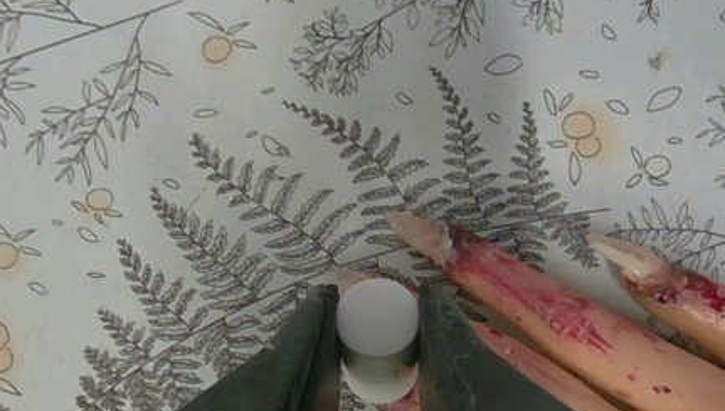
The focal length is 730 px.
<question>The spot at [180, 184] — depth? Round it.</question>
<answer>21 cm</answer>
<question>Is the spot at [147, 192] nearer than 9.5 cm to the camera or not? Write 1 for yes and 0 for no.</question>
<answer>0</answer>
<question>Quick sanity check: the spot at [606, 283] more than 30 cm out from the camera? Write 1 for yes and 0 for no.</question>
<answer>0</answer>
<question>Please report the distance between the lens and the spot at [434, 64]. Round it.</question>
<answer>21 cm</answer>
